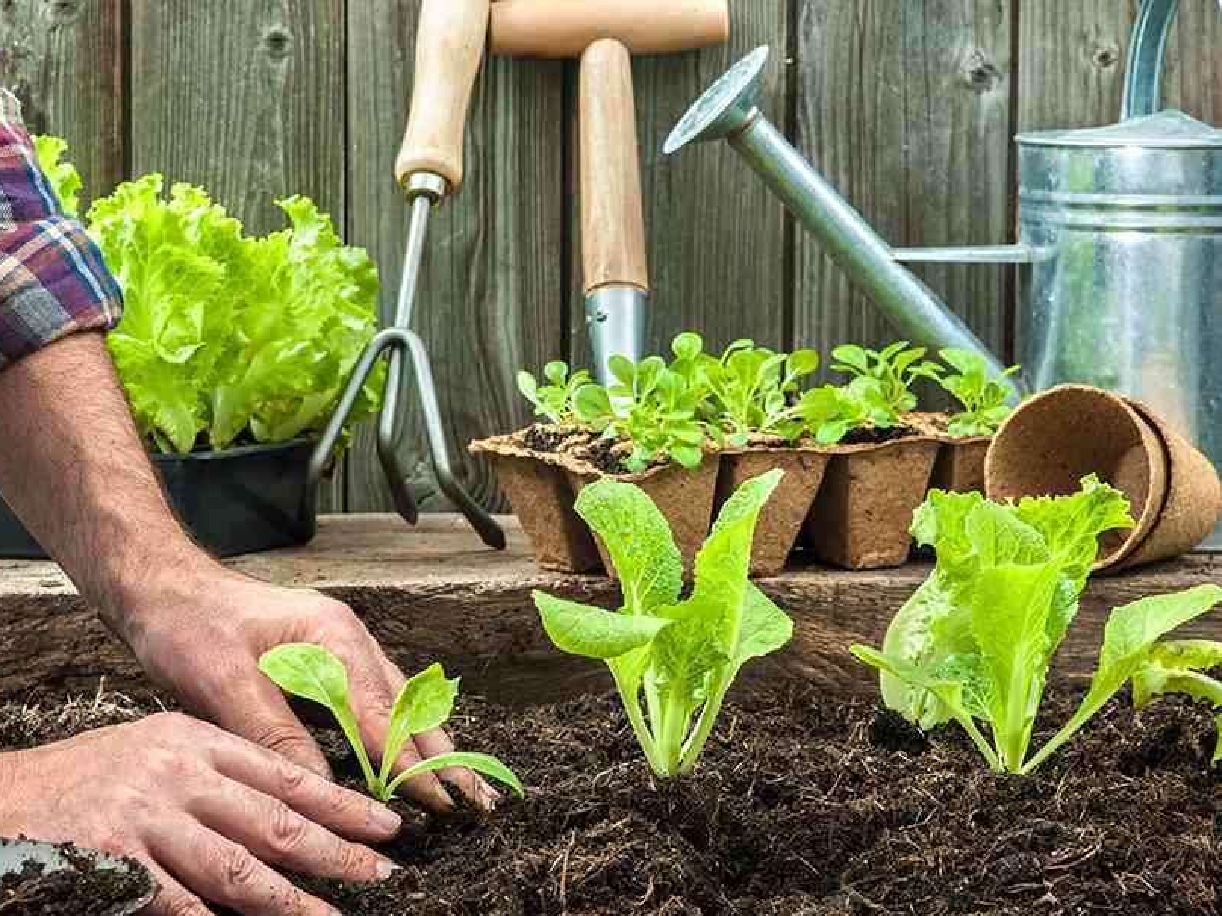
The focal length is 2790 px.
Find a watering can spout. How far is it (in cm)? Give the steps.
Pixel: (821, 208)
Opposite edges: (709, 90), (1021, 392)
Span in the image = √((1021 − 709)² + (392 − 90)²) = 434 px
Actual span ≈ 22.3 cm
Depth = focal length × actual span ÷ span in the image = 2790 × 22.3 ÷ 434 = 143.4 cm
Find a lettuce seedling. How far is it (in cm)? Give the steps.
Pixel: (667, 627)
Opposite edges: (648, 497), (670, 775)
Span in the image = √((670 − 648)² + (775 − 497)²) = 279 px
Actual span ≈ 10.2 cm
Depth = focal length × actual span ÷ span in the image = 2790 × 10.2 ÷ 279 = 102.0 cm
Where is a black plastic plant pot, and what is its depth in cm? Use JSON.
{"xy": [193, 488], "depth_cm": 135.9}
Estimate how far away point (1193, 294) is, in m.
1.37
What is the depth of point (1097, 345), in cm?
139.6
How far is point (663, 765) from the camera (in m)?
1.03
